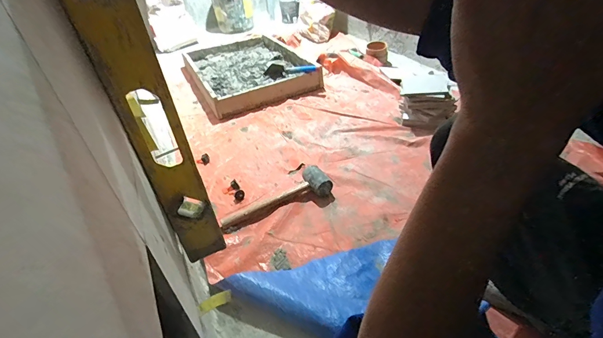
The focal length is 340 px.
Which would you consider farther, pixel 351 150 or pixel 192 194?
pixel 351 150

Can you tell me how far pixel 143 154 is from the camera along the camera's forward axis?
36.7cm

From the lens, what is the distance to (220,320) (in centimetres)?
75.9

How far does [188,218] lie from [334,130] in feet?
3.28

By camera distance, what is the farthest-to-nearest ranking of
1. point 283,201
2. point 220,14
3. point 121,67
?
point 220,14, point 283,201, point 121,67

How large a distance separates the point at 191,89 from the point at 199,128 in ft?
1.52

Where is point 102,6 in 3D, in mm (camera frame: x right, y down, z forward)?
(-167, -137, 288)

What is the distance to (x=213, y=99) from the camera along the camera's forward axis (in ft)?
4.86

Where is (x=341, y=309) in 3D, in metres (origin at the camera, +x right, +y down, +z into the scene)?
(0.084, 0.298, 0.725)

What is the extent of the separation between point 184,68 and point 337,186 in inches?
55.46

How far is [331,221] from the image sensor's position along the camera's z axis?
3.142 feet

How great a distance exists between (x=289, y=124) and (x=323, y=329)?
0.89m

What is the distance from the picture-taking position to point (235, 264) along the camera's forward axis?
87.1cm

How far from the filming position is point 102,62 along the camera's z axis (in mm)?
306

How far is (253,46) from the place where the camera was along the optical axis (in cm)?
218.6

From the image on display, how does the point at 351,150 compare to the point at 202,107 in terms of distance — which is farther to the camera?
the point at 202,107

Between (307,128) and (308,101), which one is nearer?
(307,128)

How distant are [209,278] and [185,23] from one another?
7.024ft

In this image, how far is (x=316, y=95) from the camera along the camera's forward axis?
163.5cm

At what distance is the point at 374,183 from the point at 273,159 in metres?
0.38

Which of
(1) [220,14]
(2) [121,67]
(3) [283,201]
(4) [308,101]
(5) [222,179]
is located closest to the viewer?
(2) [121,67]

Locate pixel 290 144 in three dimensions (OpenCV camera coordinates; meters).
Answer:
(-0.043, -0.091, 1.301)

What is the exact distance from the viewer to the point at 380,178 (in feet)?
3.58
